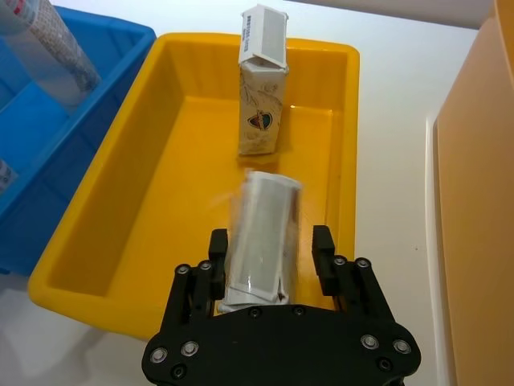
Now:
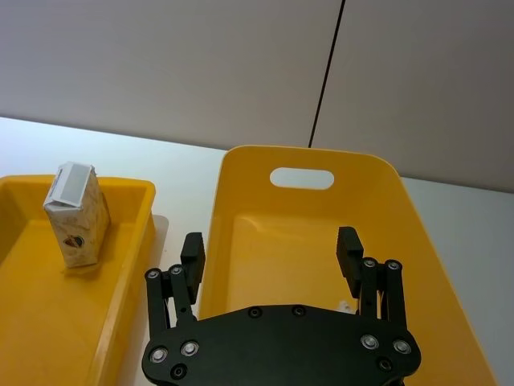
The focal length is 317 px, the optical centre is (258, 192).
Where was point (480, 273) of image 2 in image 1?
out of view
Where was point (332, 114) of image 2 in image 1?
out of view
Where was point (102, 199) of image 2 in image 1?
hidden
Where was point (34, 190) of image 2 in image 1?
[199, 53]
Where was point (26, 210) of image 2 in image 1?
[184, 82]
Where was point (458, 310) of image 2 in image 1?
out of view
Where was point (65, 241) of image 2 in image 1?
[250, 119]
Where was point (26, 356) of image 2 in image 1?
hidden
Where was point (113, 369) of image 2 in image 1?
hidden
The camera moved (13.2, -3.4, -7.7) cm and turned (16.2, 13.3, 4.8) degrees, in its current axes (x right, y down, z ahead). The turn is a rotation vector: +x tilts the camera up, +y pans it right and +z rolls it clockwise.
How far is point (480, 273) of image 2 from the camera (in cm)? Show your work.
In image 1: out of view, so can't triangulate
Depth by eye ~ 43.2 cm
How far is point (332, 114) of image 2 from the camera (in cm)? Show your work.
In image 1: out of view, so can't triangulate
Depth by eye ~ 49.6 cm
